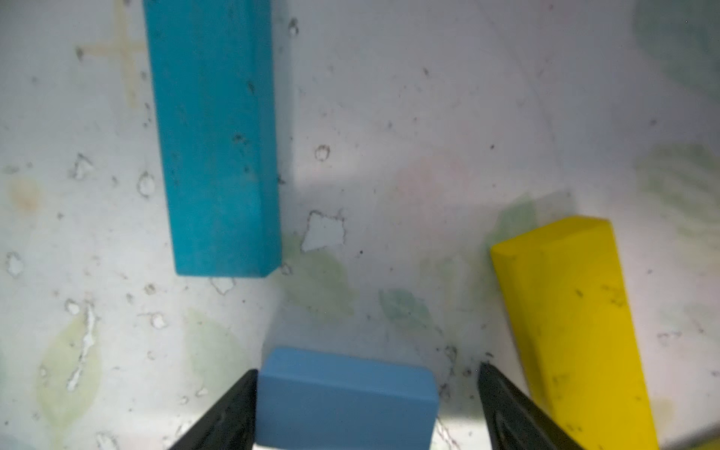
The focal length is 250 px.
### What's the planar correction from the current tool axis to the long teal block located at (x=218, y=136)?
It's 43 millimeters left and 78 millimeters up in the gripper's frame.

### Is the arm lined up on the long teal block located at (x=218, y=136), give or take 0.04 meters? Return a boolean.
False

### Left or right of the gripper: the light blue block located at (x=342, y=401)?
Left, I think.

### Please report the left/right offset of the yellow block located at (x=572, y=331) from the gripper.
Estimate: 59 millimeters right.

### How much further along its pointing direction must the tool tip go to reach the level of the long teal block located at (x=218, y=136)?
The long teal block located at (x=218, y=136): 9 millimeters.

